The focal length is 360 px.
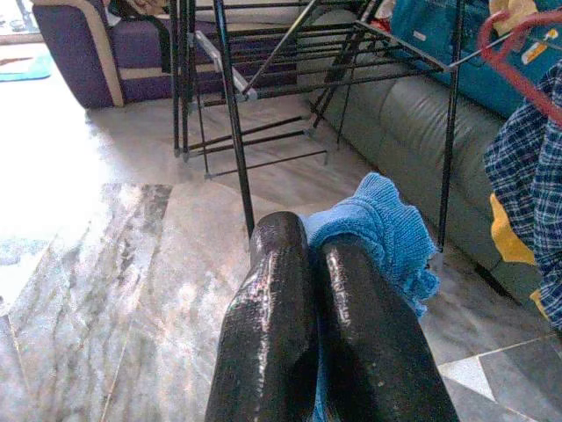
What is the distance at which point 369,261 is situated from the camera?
71 millimetres

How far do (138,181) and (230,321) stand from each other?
1207 mm

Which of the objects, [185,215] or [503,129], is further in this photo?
[185,215]

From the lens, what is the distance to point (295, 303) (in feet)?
0.197

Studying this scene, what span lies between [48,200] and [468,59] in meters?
1.182

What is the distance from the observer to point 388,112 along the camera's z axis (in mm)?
1047

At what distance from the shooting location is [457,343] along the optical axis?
84.0 centimetres

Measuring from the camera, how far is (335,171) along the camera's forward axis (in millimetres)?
1272

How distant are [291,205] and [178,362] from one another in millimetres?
565

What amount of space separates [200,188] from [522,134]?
90.3 centimetres

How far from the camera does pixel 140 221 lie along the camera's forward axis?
40.92 inches

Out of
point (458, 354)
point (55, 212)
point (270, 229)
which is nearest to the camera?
point (270, 229)

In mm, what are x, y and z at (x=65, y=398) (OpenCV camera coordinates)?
(-429, 370, 695)

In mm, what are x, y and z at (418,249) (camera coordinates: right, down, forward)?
(38, 11, 101)

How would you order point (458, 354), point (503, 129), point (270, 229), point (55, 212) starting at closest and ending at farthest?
point (270, 229)
point (503, 129)
point (458, 354)
point (55, 212)

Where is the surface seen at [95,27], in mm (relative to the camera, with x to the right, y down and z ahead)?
(-677, -657, 1272)

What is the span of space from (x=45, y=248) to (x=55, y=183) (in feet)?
0.912

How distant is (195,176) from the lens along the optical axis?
1.206 meters

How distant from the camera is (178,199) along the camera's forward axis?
112.1 cm

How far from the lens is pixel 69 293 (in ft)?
2.816

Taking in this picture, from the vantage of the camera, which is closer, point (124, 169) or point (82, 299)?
point (82, 299)

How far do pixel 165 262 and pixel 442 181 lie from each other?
2.435ft

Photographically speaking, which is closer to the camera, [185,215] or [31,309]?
[31,309]
